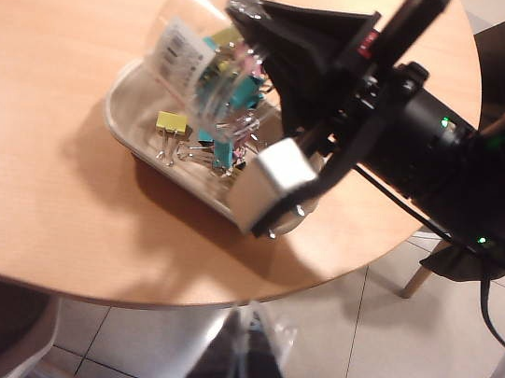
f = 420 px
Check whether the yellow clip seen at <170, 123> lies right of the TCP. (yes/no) No
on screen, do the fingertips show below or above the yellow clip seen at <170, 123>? Below
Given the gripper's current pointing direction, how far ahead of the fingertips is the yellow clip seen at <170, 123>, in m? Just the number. 0.279
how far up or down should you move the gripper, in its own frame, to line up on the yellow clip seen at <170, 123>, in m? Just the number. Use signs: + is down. 0.079
